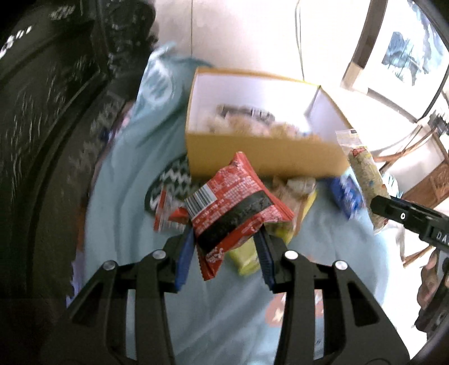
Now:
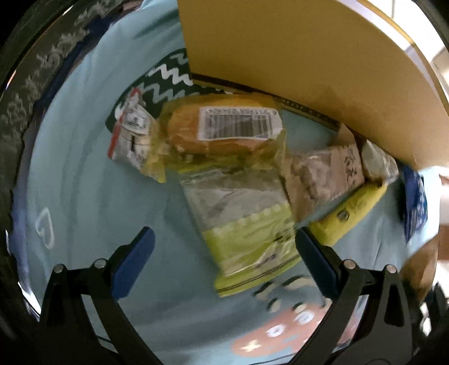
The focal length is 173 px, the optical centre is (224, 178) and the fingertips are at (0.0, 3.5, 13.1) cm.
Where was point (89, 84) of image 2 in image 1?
[116, 183]
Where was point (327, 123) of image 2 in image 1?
[267, 180]
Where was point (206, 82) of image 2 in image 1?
[199, 178]
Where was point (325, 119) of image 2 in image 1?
[265, 178]
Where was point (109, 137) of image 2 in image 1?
[150, 219]
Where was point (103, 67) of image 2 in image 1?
[122, 170]
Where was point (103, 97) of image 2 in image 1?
[133, 192]
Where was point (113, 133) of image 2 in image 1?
[156, 217]
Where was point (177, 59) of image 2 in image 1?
[176, 165]
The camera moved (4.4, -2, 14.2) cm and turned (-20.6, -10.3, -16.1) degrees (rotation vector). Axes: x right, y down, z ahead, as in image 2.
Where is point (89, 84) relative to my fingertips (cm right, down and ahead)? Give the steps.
Match in image 1: (116, 183)
Lens distortion: too large to triangulate
Estimated depth ≈ 14.8 cm
Right of the camera ≈ -17.6 cm
Down from the camera ≈ -12.3 cm
From the fingertips = (right, down, depth) − fingertips = (-17.6, -12.3, 14.8) − (0.0, 3.5, 13.1) = (-17.6, -15.8, 1.7) cm
Would the fingertips close on that exact spot? no
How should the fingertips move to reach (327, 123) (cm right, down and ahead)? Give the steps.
Match in image 1: (267, 180)
Lens distortion: too large to triangulate
Estimated depth ≈ 14.2 cm
Right of the camera ≈ 10.2 cm
Down from the camera ≈ -5.4 cm
From the fingertips = (right, down, depth) − fingertips = (10.2, -5.4, 14.2) − (0.0, 3.5, 13.1) = (10.2, -8.9, 1.1) cm
Would the fingertips close on that exact spot? no
